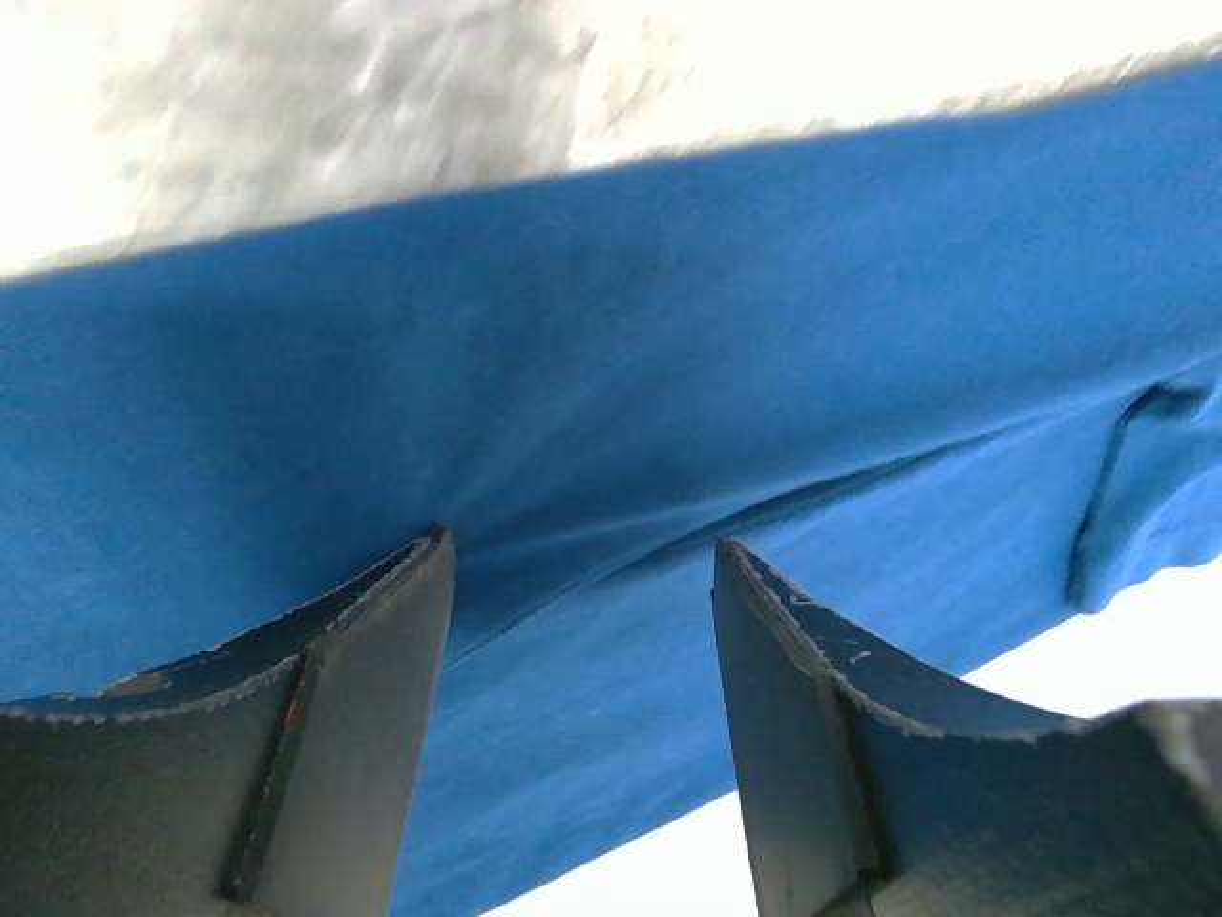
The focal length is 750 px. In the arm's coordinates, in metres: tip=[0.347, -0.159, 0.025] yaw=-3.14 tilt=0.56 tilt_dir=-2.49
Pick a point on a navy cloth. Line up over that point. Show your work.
Navy cloth: pixel (913, 358)
Going straight down, the gripper lands at: (551, 514)
Offset right in the image ≈ 0.095 m
Offset up in the image ≈ 0.021 m
Image right, in the arm's axes = (cos(yaw), sin(yaw)) = (cos(-3.14), sin(-3.14)) = (-1.000, -0.002)
Image up, in the arm's axes = (-sin(yaw), cos(yaw)) = (0.002, -1.000)
Move = offset right · image right + offset up · image up = 0.095 · (-1.000, -0.002) + 0.021 · (0.002, -1.000) = (-0.095, -0.021) m
New position = tip + move = (0.347, -0.159) + (-0.095, -0.021) = (0.252, -0.180) m
Distance to move = √((-0.095)² + (-0.021)²) = 0.097 m
Lined up to begin with (within 0.02 m)? 0.097 ≥ 0.02, so no
